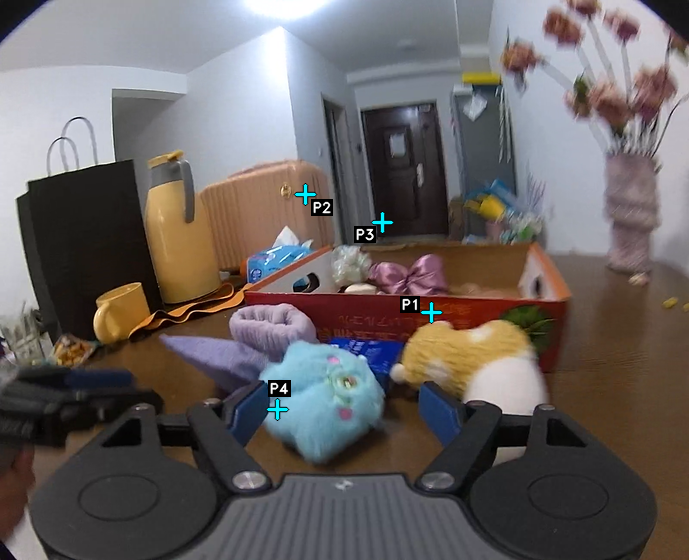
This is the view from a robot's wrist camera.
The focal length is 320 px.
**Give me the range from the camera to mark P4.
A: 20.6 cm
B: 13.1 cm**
A: 20.6 cm

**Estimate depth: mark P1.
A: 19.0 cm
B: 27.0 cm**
B: 27.0 cm

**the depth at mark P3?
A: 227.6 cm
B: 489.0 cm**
B: 489.0 cm

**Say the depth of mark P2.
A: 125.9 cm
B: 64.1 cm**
B: 64.1 cm

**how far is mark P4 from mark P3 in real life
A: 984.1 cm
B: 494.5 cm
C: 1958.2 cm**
B: 494.5 cm

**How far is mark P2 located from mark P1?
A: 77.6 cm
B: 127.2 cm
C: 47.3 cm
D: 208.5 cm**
C: 47.3 cm

